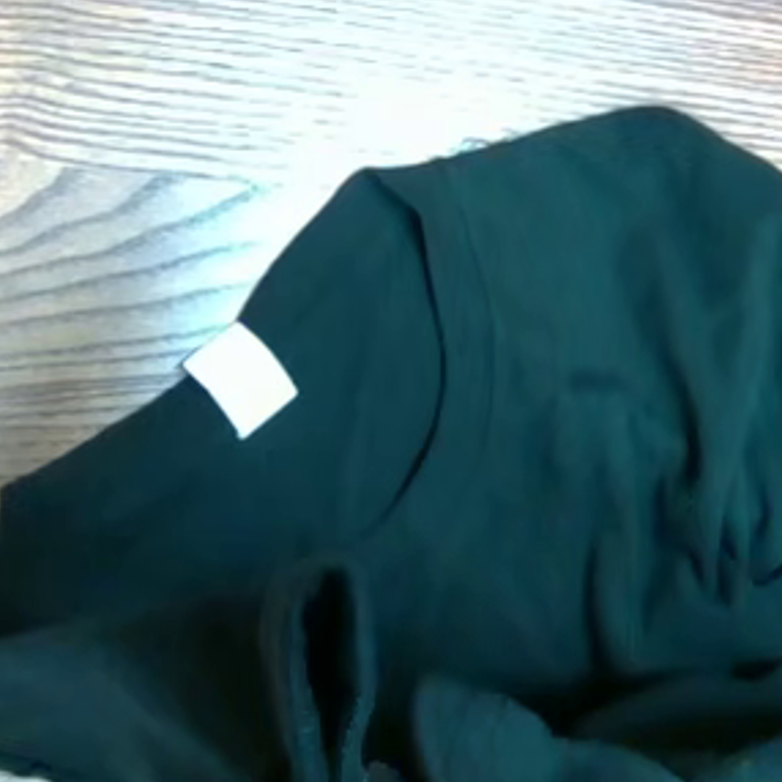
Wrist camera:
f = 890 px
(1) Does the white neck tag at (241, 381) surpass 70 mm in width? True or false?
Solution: False.
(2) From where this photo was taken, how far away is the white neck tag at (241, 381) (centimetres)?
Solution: 31.7 cm.
